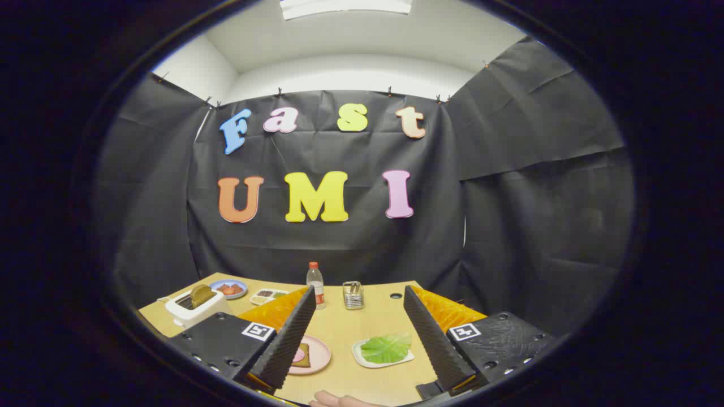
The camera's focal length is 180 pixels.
I need to know: is the tabletop located at column 350, row 325 nearer the camera than the surface at column 473, row 234 is? Yes or no?
Answer: yes
Find the real distance, not the image one, between the tabletop located at column 350, row 325 and the surface at column 473, row 234. Answer in inches. Just the number.
Answer: 33.6
How far back from the lens is the surface at column 230, row 238? Answer in inches. Just the number.
Answer: 33.4
From where the camera stands, is the surface at column 257, row 240 or the surface at column 376, row 120 closer?
Answer: surface at column 257, row 240
